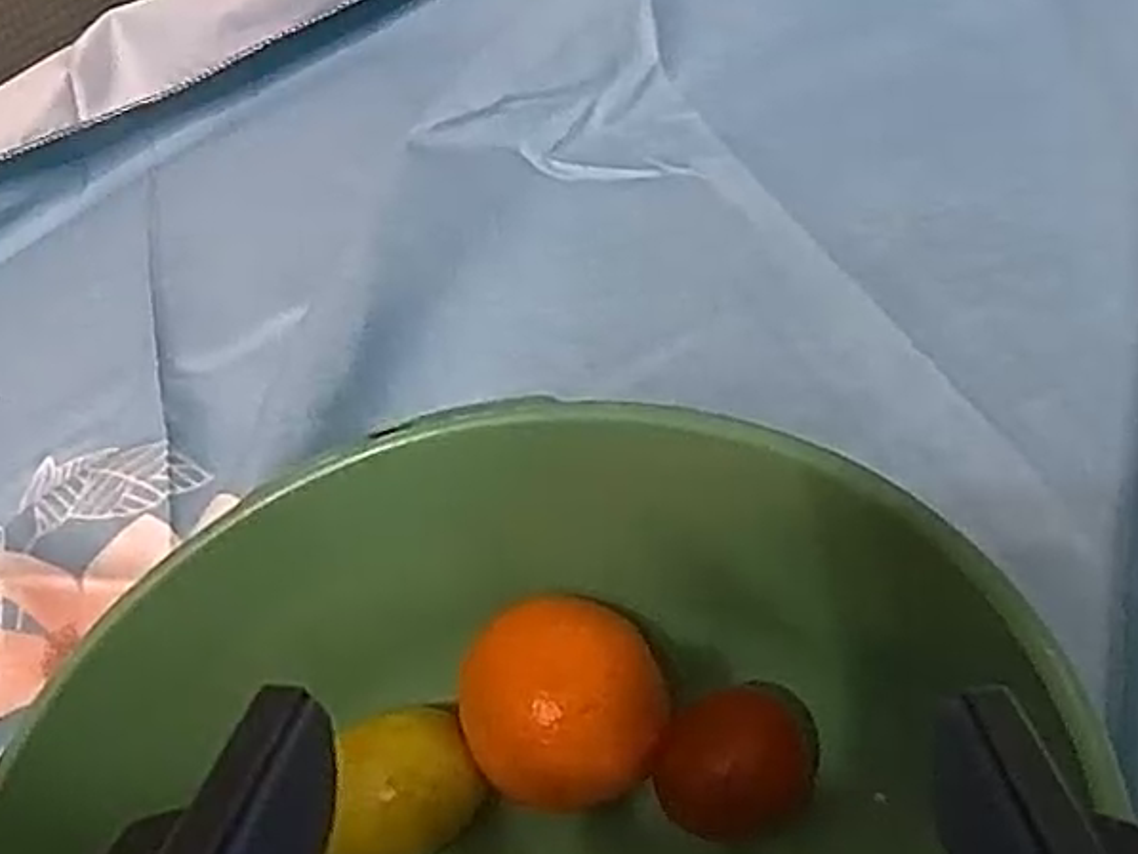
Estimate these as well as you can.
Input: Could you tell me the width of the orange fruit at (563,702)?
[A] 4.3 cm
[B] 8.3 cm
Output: A
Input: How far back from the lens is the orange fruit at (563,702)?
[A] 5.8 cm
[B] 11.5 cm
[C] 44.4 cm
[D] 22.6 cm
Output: D
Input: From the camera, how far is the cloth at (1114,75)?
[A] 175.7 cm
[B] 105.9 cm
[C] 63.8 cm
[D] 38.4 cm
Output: D
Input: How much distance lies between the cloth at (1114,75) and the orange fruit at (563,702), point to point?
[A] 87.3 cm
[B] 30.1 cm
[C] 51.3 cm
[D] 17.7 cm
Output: B
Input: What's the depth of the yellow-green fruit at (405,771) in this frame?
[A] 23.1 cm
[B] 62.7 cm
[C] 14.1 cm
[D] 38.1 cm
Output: A
